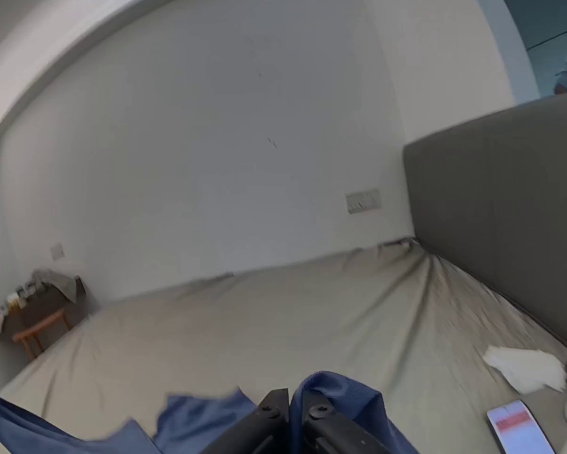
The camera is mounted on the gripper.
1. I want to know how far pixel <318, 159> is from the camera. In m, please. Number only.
1.35
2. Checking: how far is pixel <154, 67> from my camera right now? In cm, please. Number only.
136
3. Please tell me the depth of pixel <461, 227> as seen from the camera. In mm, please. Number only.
761
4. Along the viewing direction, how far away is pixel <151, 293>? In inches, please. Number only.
60
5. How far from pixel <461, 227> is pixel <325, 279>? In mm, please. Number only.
563
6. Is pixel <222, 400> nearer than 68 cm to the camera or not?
yes
